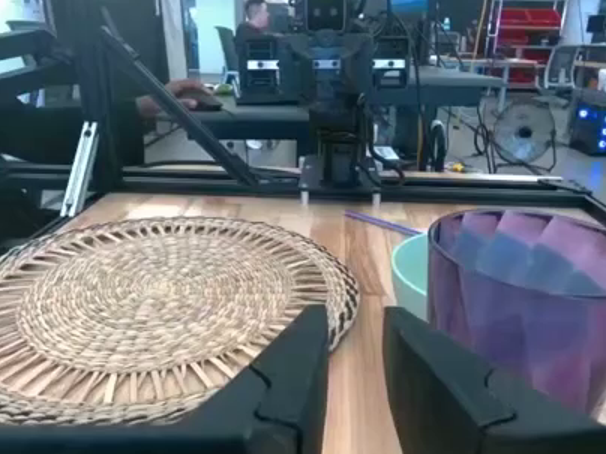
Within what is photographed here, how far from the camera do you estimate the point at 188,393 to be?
0.331 m

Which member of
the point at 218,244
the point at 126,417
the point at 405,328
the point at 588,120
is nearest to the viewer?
the point at 405,328

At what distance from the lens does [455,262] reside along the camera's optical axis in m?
0.177

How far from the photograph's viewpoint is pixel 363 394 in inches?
13.36

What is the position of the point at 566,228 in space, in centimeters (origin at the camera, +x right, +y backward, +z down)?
(12.1, -22.0, 0.1)

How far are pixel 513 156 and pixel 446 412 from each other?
4.984m

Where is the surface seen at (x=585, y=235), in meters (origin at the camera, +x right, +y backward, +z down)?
(0.126, -0.213, 0.004)

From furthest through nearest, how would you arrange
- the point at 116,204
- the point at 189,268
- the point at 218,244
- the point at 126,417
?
1. the point at 116,204
2. the point at 218,244
3. the point at 189,268
4. the point at 126,417

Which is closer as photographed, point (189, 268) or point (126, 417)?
point (126, 417)

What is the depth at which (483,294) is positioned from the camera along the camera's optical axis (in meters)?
0.171

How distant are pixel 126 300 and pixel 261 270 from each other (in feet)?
0.453

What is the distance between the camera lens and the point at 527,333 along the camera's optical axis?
0.167m

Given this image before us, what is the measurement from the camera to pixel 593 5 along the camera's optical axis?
4784 millimetres

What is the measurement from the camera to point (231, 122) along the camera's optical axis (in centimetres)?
110.1

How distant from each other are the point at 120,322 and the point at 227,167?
37.3 centimetres

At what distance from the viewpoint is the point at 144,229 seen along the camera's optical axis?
61.7 cm

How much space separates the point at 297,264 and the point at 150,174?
0.396 m

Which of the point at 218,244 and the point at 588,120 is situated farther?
the point at 588,120

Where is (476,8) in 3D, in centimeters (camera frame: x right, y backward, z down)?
(170.5, -478.8, -215.1)

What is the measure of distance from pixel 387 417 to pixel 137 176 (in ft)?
2.060

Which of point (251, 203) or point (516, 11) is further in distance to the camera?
point (516, 11)

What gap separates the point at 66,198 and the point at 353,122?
0.416 metres

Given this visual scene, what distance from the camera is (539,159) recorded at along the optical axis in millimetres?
4571
